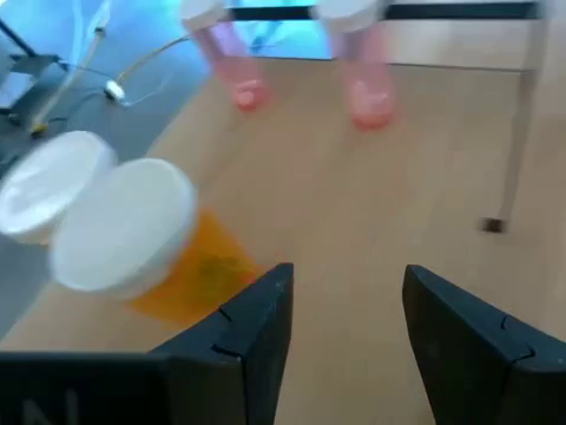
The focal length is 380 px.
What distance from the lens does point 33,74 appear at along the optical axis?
219.1 cm

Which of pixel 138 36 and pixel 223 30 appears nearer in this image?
pixel 223 30

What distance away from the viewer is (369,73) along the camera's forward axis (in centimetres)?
16.8

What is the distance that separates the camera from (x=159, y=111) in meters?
1.859

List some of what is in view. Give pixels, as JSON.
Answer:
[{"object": "black post", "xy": [519, 131]}]

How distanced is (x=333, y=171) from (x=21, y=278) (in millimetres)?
1791

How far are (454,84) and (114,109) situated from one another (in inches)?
82.84

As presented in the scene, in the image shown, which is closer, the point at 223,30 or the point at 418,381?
the point at 418,381

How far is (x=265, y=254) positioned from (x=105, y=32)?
2881 mm

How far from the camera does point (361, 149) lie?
0.632 ft

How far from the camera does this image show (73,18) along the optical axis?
2682 millimetres

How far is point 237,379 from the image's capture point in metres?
0.054

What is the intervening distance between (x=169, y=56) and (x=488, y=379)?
2.343m

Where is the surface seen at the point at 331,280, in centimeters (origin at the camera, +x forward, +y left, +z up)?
(15.9, -2.1, -2.8)

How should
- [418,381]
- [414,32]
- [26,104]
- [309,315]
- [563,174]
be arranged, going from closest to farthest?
[418,381]
[309,315]
[563,174]
[414,32]
[26,104]

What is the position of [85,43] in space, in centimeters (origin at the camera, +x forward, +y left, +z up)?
(240.0, 118.4, 102.0)

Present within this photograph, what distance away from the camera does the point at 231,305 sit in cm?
7.8

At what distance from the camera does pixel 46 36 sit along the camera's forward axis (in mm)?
2650
